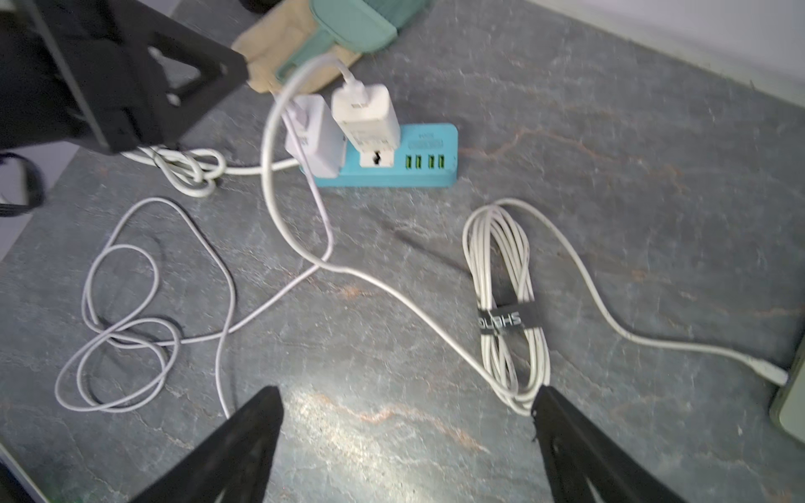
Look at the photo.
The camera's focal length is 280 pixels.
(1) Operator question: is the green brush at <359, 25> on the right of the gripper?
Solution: no
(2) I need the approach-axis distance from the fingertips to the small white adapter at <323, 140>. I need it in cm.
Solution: 19.4
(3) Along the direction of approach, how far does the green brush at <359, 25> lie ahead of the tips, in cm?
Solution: 32.0
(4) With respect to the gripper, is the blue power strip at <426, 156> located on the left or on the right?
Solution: right
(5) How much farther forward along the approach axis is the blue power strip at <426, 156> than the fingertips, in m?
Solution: 0.213
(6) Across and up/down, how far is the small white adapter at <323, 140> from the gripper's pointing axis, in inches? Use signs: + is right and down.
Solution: [-2.8, -2.2]
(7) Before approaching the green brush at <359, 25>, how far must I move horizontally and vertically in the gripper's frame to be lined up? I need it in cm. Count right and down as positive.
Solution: [-5.1, -15.4]
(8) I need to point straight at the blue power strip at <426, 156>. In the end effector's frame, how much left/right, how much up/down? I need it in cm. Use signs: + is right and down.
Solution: [2.1, -4.1]
